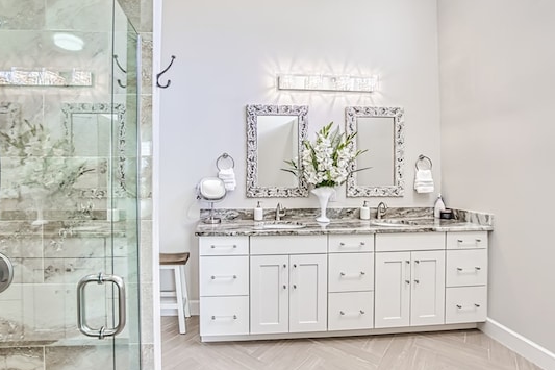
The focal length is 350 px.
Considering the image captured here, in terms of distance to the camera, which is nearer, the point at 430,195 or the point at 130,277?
the point at 130,277

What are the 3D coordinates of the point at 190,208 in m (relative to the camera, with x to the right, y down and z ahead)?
(-0.83, 0.23, 3.38)

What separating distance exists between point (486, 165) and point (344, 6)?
2.04 metres

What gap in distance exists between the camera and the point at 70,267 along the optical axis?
167cm

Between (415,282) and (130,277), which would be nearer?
(130,277)

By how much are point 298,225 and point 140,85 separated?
1.77 metres

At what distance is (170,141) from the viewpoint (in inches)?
133

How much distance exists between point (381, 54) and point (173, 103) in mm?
2118

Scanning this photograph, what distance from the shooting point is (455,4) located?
3.25 m

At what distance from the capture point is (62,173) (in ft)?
5.46

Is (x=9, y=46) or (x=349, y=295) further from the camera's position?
(x=349, y=295)

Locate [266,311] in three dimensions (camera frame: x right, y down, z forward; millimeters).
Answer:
(-85, 979, 2721)

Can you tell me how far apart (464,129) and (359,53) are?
1.26 m

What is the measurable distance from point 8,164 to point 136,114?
582 mm

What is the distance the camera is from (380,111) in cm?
349

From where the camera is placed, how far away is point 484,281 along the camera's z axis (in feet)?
9.23

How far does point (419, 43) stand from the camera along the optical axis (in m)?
3.54

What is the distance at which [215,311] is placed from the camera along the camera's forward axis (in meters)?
2.70

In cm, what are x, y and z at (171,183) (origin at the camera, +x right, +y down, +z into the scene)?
(-100, -1, 337)

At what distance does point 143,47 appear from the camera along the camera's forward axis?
172cm

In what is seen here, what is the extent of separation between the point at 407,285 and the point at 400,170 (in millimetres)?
1207

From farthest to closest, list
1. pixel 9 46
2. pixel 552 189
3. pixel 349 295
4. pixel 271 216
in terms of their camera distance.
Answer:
1. pixel 271 216
2. pixel 349 295
3. pixel 552 189
4. pixel 9 46

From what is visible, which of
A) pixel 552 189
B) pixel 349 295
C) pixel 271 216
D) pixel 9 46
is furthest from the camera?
pixel 271 216
